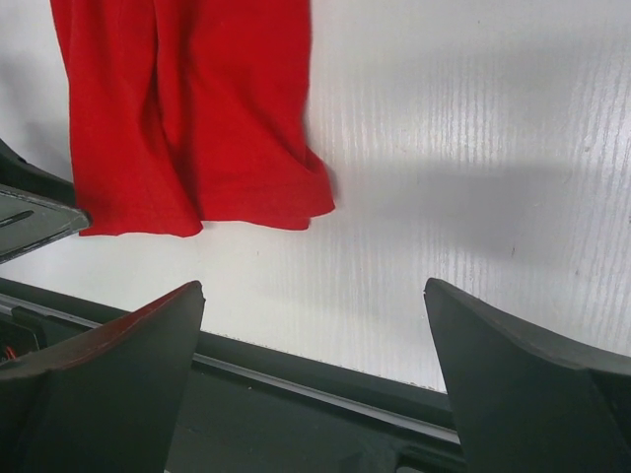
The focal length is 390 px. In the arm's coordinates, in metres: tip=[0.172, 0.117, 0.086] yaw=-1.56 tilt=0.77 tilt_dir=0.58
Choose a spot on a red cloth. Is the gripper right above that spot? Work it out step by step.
Red cloth: at (189, 88)
Going straight down, the gripper lands at: (378, 242)
Gap right in the image ≈ -0.118 m
Gap up in the image ≈ 0.086 m
Image right, in the arm's axes = (cos(yaw), sin(yaw)) = (cos(-1.56), sin(-1.56)) = (0.011, -1.000)
Image up, in the arm's axes = (-sin(yaw), cos(yaw)) = (1.000, 0.011)
Move = gap right × image right + gap up × image up = -0.118 × (0.011, -1.000) + 0.086 × (1.000, 0.011) = (0.085, 0.119) m
New position = tip + move = (0.172, 0.117) + (0.085, 0.119) = (0.257, 0.236) m
Length of the move = √(0.085² + 0.119²) = 0.146 m
Lined up (within 0.02 m)? 0.146 ≥ 0.02, so no
